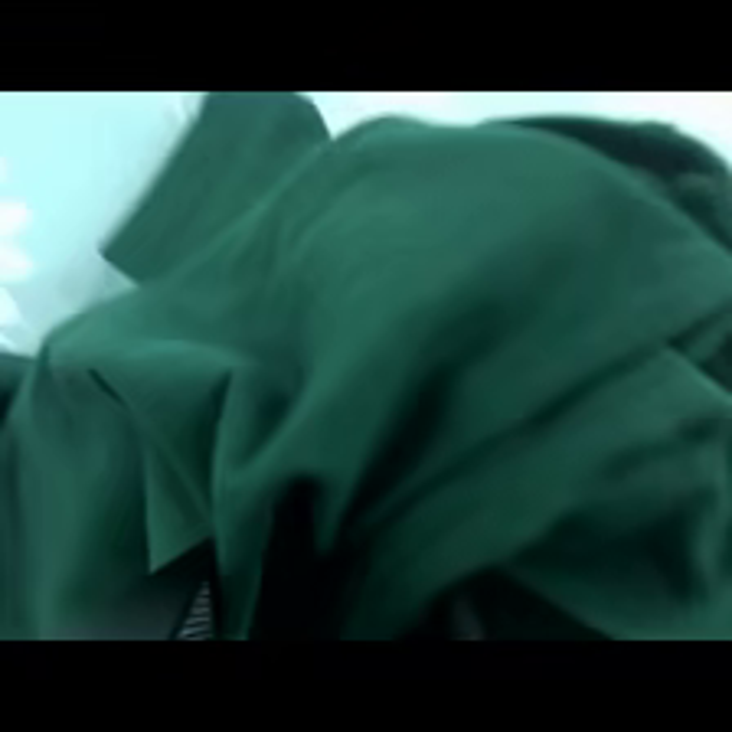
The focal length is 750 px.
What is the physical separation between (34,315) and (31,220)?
0.04 metres

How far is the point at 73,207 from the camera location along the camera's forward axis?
0.33 meters

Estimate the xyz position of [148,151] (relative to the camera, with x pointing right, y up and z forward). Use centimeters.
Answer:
(-7.2, 10.9, 32.0)

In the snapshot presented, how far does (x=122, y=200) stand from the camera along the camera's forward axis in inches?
12.66

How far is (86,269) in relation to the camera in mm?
324

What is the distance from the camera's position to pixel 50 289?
1.070 ft

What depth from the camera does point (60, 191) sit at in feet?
1.07

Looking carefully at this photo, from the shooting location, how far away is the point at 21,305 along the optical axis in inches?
12.94

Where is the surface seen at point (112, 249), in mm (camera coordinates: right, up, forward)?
(-87, 66, 316)

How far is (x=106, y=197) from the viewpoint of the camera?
1.061 ft

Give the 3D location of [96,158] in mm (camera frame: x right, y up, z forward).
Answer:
(-96, 107, 324)

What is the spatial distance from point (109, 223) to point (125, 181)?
19mm

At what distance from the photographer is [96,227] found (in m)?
0.32

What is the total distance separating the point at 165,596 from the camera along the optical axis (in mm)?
151
